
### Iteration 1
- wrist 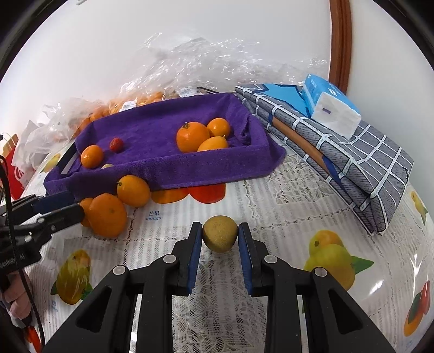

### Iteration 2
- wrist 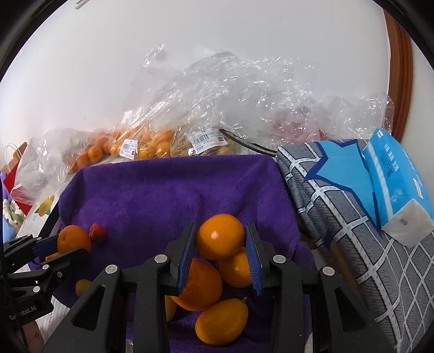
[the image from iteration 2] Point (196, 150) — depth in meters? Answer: 0.248m or so.

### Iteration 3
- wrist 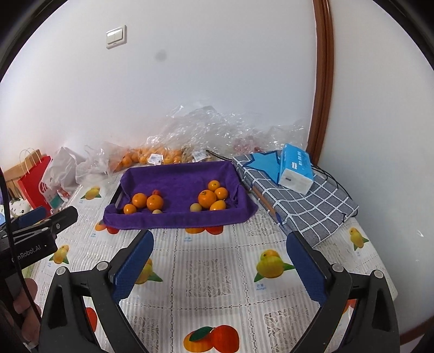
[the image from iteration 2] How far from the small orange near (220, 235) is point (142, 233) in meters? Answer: Close to 0.108m.
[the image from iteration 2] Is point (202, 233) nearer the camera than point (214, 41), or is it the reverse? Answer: Point (202, 233) is nearer the lens.
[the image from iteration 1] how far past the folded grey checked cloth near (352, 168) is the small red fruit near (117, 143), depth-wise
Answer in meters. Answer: 0.090m more distance.
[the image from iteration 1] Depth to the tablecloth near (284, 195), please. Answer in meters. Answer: 0.163m or so.
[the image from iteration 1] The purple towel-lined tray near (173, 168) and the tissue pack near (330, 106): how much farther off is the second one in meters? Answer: About 0.037m further away.
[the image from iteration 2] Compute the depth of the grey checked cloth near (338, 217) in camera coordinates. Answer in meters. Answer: About 0.110m from the camera.
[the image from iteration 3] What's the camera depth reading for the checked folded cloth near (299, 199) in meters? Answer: Around 0.395m.
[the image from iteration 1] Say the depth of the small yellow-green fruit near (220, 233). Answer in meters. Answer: 0.108m, roughly.
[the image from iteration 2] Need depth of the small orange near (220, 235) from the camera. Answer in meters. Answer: Looks like 0.107m.
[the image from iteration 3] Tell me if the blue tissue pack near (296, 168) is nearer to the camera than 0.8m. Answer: yes
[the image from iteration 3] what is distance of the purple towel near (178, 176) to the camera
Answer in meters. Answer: I'd say 0.495m.
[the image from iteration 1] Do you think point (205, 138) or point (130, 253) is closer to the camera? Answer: The nearer one is point (130, 253).
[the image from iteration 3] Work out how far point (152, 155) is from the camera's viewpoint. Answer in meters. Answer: Approximately 0.556m.
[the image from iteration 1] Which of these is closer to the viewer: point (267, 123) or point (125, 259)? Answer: Point (125, 259) is closest.
